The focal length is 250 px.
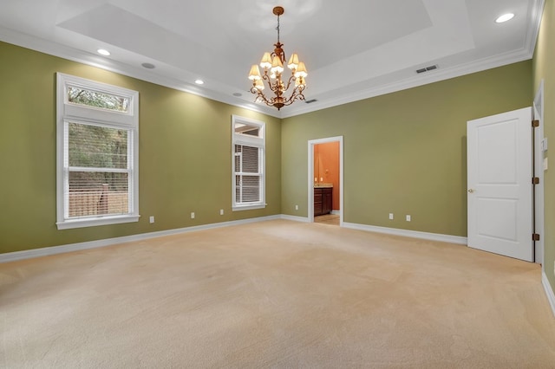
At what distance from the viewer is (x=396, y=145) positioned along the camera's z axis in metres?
5.21

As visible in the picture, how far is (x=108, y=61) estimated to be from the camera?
4.28 m

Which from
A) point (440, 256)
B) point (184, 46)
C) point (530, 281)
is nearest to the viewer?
point (530, 281)

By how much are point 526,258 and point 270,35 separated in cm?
490

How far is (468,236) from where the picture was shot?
13.8 ft

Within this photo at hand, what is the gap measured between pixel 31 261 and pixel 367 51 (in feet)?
20.4

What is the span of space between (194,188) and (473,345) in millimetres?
5089

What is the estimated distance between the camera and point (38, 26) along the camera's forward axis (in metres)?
3.40

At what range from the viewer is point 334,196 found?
870 cm

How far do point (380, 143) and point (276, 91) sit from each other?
2.75m

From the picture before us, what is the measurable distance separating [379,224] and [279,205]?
297 centimetres

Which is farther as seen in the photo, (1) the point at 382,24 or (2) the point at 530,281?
(1) the point at 382,24

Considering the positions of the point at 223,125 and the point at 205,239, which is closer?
the point at 205,239

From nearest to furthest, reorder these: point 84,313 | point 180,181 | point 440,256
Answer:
1. point 84,313
2. point 440,256
3. point 180,181

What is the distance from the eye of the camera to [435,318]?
2.02 meters

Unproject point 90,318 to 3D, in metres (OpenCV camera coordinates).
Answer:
(-1.50, 1.07, 2.03)

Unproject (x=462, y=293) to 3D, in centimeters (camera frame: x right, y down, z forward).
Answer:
(181, 107, 248)

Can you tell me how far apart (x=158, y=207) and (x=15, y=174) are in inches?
81.0

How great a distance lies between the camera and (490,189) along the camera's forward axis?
387 centimetres

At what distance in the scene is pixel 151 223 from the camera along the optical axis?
16.1 feet

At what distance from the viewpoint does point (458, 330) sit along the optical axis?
186 cm

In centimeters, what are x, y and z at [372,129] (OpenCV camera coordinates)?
(209, -121, 557)

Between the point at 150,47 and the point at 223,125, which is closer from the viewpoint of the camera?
the point at 150,47
